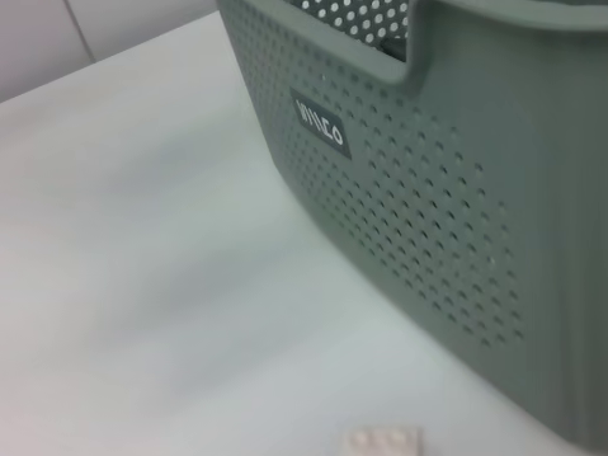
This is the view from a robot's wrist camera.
- Okay, the spot at (293, 222) versus the spot at (400, 382): which one's closer to the camera?
- The closer one is the spot at (400, 382).
- The spot at (66, 5) — depth?
- Somewhere near 75.1cm.
- What depth would a depth sensor at the camera report for the spot at (165, 0)?
- Maybe 79.0cm.
- Would you say the spot at (328, 53) or the spot at (590, 159) is farther from the camera?
- The more distant is the spot at (328, 53).
